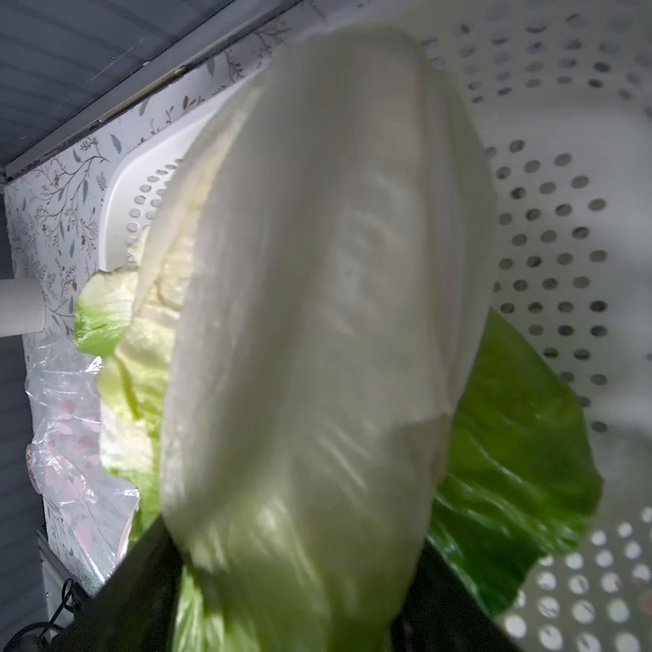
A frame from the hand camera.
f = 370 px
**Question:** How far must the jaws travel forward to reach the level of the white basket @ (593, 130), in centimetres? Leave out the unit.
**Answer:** 10.6

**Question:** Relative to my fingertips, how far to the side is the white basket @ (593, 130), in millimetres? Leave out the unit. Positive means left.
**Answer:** -126

